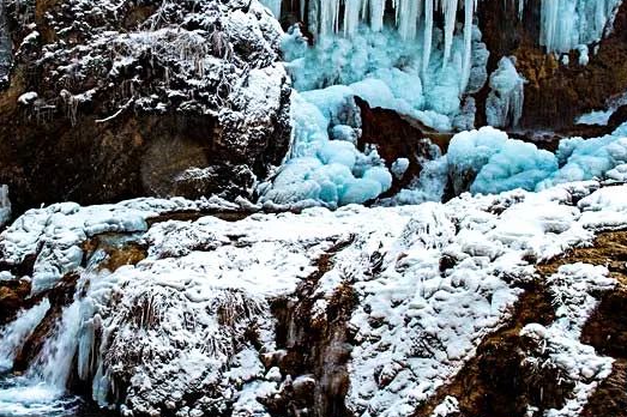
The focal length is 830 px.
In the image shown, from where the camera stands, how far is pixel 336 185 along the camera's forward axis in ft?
41.6

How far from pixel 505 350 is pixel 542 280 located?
0.67m

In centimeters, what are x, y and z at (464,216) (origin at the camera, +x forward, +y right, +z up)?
(760, 133, -6)

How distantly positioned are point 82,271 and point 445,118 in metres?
10.1

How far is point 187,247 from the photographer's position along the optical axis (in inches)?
351

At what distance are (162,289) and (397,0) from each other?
11.0m

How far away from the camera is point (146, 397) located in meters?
7.20

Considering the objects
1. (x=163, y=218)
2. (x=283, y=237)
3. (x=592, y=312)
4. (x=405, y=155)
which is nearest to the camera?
(x=592, y=312)

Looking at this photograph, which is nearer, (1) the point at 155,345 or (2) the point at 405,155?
(1) the point at 155,345

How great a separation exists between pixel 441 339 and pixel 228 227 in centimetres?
354

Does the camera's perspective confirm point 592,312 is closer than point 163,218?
Yes

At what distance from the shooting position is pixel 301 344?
7.40 m

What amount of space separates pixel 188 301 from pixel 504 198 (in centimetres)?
320

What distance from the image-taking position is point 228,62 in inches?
489

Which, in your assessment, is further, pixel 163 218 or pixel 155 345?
pixel 163 218

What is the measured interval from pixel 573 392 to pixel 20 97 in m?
9.21

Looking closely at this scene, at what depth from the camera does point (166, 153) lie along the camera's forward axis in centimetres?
1210

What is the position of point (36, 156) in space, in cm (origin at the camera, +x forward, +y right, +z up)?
(1224, -418, 78)

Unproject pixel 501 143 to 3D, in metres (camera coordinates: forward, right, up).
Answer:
(14.60, 3.19, 1.13)

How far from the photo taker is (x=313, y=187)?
40.0 ft

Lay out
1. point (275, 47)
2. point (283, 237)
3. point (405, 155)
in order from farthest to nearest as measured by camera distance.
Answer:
point (405, 155) > point (275, 47) > point (283, 237)

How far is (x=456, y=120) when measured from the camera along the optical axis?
1776 centimetres

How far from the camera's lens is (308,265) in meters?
8.14
